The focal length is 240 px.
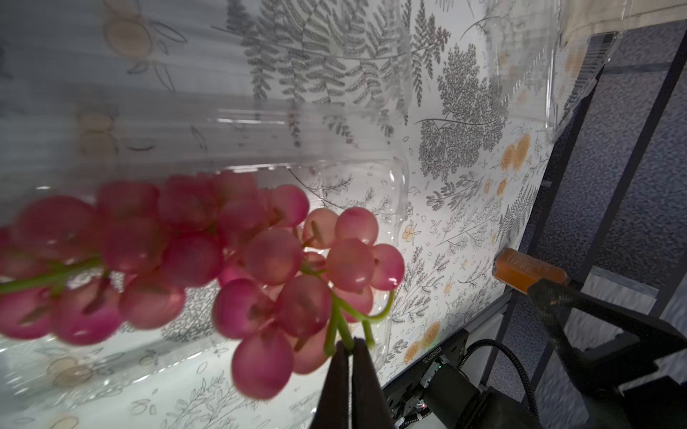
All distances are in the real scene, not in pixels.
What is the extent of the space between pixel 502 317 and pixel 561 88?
44.7 cm

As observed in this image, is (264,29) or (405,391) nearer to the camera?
(264,29)

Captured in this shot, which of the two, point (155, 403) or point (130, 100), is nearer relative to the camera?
point (130, 100)

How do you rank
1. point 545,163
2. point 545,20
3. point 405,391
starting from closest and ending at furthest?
point 545,20 → point 405,391 → point 545,163

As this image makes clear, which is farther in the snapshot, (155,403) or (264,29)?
(155,403)

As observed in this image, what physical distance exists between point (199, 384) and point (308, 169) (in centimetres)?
13.6

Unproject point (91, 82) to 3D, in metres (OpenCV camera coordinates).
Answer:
(-0.088, -0.042, 0.083)

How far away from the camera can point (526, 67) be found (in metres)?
0.267

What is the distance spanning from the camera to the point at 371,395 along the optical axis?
66 millimetres

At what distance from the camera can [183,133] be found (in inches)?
4.04

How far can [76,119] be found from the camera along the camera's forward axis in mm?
83

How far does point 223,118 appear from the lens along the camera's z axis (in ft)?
0.360

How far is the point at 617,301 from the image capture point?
0.411 metres

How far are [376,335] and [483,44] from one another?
10.62 inches

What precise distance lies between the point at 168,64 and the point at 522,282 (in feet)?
1.526

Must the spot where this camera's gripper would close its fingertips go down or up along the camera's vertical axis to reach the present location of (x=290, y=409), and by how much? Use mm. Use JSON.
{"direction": "down", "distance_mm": 103}

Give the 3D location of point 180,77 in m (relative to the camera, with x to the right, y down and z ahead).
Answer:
(-0.067, -0.051, 0.096)

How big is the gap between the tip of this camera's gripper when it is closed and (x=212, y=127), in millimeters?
106

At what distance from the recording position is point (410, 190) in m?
0.210

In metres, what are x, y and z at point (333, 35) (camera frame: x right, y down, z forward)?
(-0.007, -0.089, 0.128)

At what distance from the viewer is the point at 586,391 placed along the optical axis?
16.5 centimetres

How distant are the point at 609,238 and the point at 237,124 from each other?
589mm

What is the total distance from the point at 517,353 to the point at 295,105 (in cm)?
68.9

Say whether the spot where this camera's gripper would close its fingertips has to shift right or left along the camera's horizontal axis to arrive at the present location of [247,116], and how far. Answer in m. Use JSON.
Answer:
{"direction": "left", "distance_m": 0.048}

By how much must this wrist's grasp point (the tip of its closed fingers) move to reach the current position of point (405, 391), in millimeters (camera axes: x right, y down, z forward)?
(78, 170, 223)

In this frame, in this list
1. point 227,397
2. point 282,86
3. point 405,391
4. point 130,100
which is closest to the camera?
point 130,100

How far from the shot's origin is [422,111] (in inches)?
7.39
